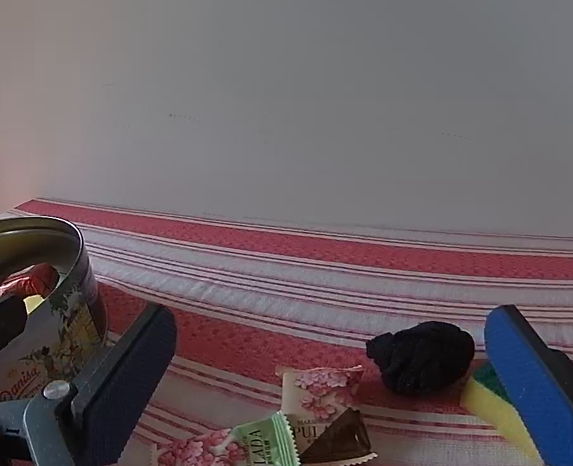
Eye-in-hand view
**Question:** Could you estimate how far the point at (198,431) is from the camera? I need it in cm. Roughly is fine. Answer in a sentence.
**Answer:** That's 21 centimetres.

**Question:** Does the point at (460,235) fall at a range of less than 30 centimetres from the camera? (Y/N)
**Answer:** N.

**Question:** Depth order question: does the point at (443,367) come after the point at (189,281) going away from the camera? (Y/N)
**Answer:** N.

**Question:** Distance, the point at (198,431) to the point at (1,206)? I need it in cm. Roughly is fine. Tell me briefly.
**Answer:** Around 81 centimetres.

**Question:** Measure the point at (189,281) to the point at (443,367), straight line. I need it in cm. Roughly is fine. Tell me briefly.
**Answer:** About 25 centimetres, straight-line.

